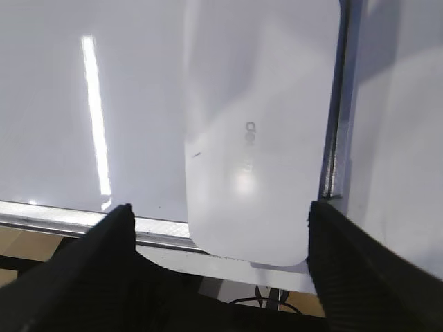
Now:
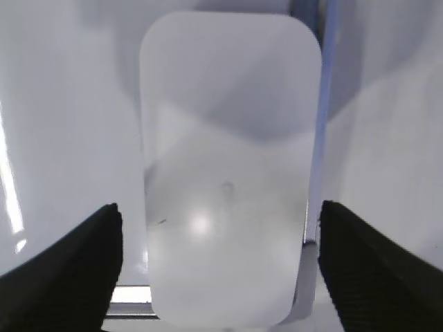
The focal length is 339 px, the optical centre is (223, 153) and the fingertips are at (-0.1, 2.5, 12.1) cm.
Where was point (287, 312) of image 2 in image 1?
[304, 255]
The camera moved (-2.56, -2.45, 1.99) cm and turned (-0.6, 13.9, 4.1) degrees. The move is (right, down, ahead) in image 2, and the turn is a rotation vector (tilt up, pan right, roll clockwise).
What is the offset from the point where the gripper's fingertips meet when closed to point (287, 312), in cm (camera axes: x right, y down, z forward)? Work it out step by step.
Same point in image 1: (304, 255)
Lens distortion: small
Without the rotation = (304, 255) rotated by (0.6, -13.9, -4.1) degrees = (227, 245)
Disparity in y = 245 - 312 = -67 px
Pixels from centre = 245 - 153 = 92 px
Depth = (focal length * move down - pixels from centre * move ahead) / disparity = (339 * (-2.45) - 92 * 1.99) / (-67) = (-830.55 - 183.08) / (-67) = -1013.63 / (-67) = 15.1 cm
Right of the camera = (x - centre x) * depth / focal length = (287 - 223) * 15.1 / 339 = 2.9 cm
Down from the camera = (y - centre y) * depth / focal length = (312 - 153) * 15.1 / 339 = 7.1 cm
From the fingertips = (right, down, depth) - fingertips = (2.9, 7.1, 15.1) - (-0.1, 2.5, 12.1) = (3.0, 4.6, 3.0) cm
Is that point where the fingertips would close? no
